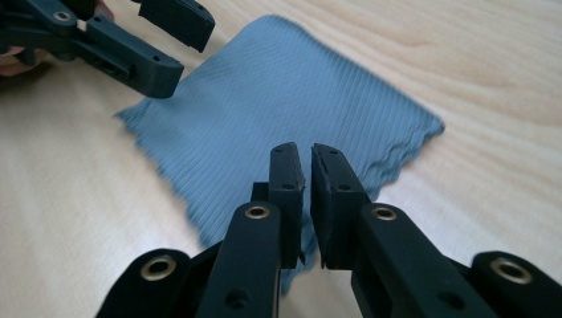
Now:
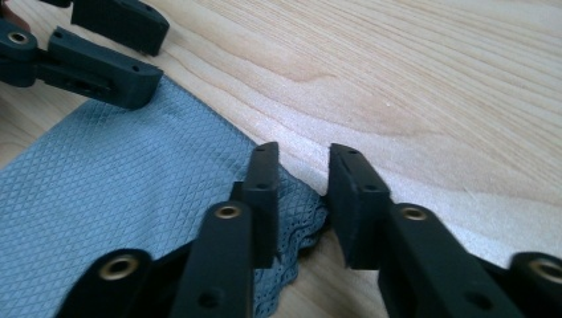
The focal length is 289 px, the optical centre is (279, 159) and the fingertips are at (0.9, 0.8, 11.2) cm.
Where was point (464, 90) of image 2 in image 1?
[545, 63]
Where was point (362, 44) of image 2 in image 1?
[459, 26]
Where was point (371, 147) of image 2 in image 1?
[469, 92]
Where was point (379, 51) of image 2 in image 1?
[474, 30]
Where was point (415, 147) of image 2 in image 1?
[504, 94]
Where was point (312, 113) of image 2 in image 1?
[419, 65]
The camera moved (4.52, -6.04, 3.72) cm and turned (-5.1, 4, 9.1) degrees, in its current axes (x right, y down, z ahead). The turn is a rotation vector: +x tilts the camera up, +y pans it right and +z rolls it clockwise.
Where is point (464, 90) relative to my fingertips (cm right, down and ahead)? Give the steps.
Match in image 1: (545, 63)
Lens distortion: small
With the camera's turn undone = (545, 63) rotated by (5.1, -4, -9.1) degrees = (500, 1)
Shift in y = 1 - 90 = -89 px
Pixels from centre = 1 - 159 = -158 px
Depth = (focal length * move down - pixels from centre * move ahead) / shift = (289 * (-6.04) - (-158) * 3.72) / (-89) = (-1745.56 - (-587.76)) / (-89) = -1157.8 / (-89) = 13.0 cm
Right of the camera = (x - centre x) * depth / focal length = (464 - 279) * 13.0 / 289 = 8.3 cm
Down from the camera = (y - centre y) * depth / focal length = (90 - 159) * 13.0 / 289 = -3.1 cm
Offset = (right, down, depth) - fingertips = (8.3, -3.1, 13.0) - (0.9, 0.8, 11.2) = (7.4, -3.9, 1.8) cm
Is that point where the fingertips would close? no
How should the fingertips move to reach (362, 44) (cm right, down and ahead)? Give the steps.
Match in image 1: (459, 26)
Lens distortion: small
With the camera's turn undone = (459, 26) rotated by (5.1, -4, -9.1) degrees = (415, -27)
Shift in y = -27 - 44 = -71 px
Pixels from centre = -27 - 159 = -186 px
Depth = (focal length * move down - pixels from centre * move ahead) / shift = (289 * (-6.04) - (-186) * 3.72) / (-71) = (-1745.56 - (-691.92)) / (-71) = -1053.64 / (-71) = 14.8 cm
Right of the camera = (x - centre x) * depth / focal length = (362 - 279) * 14.8 / 289 = 4.3 cm
Down from the camera = (y - centre y) * depth / focal length = (44 - 159) * 14.8 / 289 = -5.9 cm
Offset = (right, down, depth) - fingertips = (4.3, -5.9, 14.8) - (0.9, 0.8, 11.2) = (3.4, -6.7, 3.6) cm
Is that point where the fingertips would close? no
